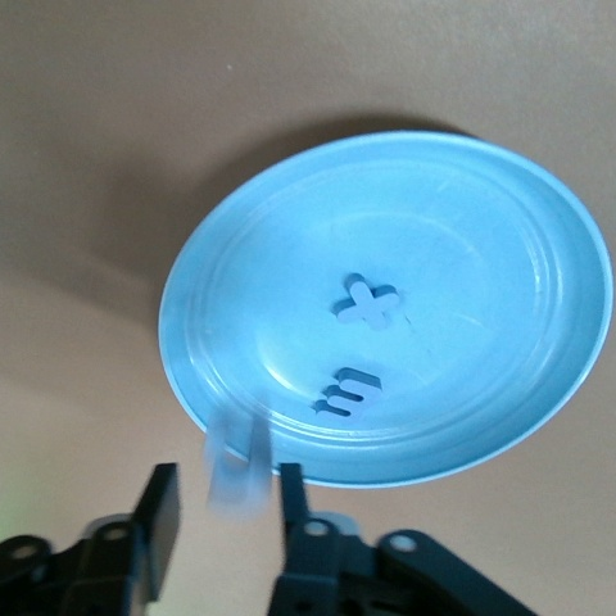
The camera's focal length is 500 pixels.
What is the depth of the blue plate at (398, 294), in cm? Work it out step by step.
True span ≈ 19.2 cm
Opposite edges: (161, 354), (609, 264)
Span in pixels = √((609 - 161)² + (354 - 264)²) = 457 px
Distance from the camera = focal length × true span / span in pixels = 500 × 19.2 / 457 = 21.0 cm
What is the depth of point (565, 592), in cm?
38.3
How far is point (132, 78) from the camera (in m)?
0.185
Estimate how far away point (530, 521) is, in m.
0.333
